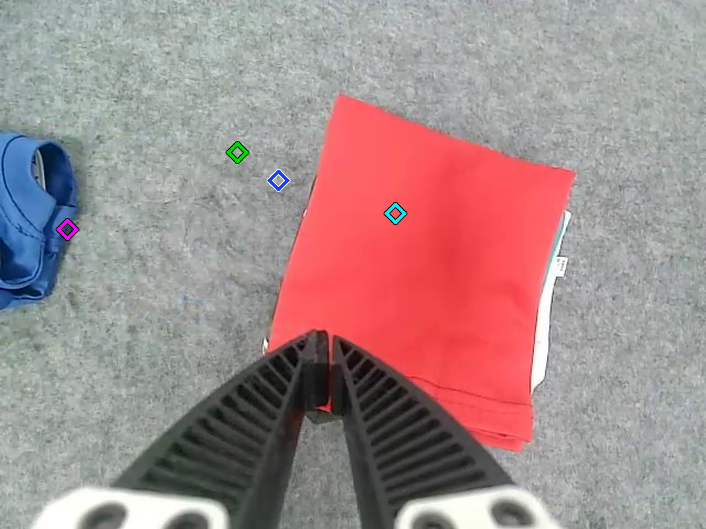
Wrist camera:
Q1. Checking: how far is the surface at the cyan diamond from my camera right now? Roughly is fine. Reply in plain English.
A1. It's about 28 cm away.

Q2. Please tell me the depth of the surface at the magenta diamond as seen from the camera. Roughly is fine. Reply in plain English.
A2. About 30 cm from the camera.

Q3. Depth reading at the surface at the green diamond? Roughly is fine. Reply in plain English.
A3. Maybe 33 cm.

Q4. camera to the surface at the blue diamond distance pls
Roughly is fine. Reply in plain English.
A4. Estimated at 34 cm.

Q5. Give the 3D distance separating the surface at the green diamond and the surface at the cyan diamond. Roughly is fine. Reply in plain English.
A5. 12 cm or so.

